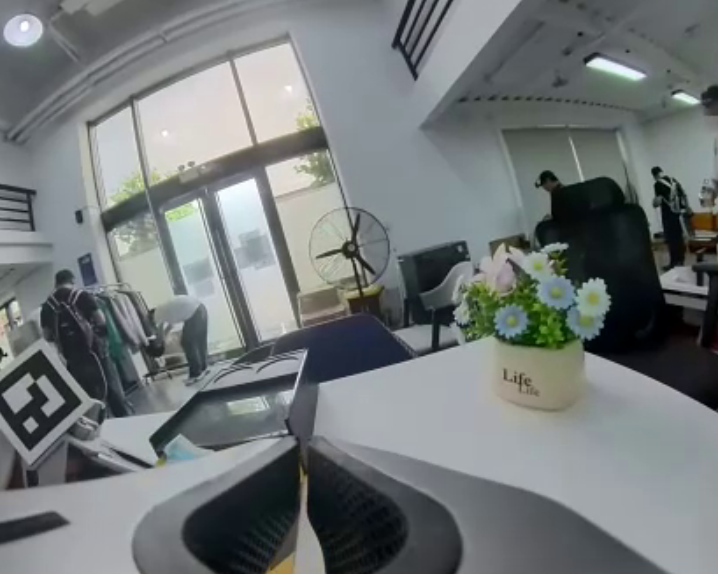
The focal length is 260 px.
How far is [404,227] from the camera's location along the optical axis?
3319mm

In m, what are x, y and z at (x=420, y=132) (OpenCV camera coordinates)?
(0.837, -1.979, 3.236)

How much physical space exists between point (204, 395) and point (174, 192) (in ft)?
12.333

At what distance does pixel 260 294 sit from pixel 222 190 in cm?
151.1

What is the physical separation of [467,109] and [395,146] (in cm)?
124.3

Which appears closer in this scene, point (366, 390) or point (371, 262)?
point (366, 390)

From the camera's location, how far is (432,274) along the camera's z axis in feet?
8.677

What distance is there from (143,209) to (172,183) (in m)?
0.589

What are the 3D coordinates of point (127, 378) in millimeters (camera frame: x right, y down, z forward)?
(-3119, 1223, 2623)

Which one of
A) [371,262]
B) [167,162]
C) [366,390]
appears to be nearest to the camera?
[366,390]

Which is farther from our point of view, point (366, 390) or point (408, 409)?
point (366, 390)

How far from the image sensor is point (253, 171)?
3.172 metres

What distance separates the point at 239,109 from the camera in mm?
3094

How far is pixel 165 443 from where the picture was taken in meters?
0.256

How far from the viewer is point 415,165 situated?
326.8 cm

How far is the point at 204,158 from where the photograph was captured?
3073mm

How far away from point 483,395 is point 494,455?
0.381 feet

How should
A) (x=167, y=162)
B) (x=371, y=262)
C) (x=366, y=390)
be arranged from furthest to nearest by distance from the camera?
(x=167, y=162)
(x=371, y=262)
(x=366, y=390)

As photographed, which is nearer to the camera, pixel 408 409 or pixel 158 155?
pixel 408 409

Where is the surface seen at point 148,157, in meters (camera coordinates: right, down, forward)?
(-2.938, -1.987, 2.914)

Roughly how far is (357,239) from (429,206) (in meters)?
1.300

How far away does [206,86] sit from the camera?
2991 millimetres

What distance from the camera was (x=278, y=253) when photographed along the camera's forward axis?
3.314 metres
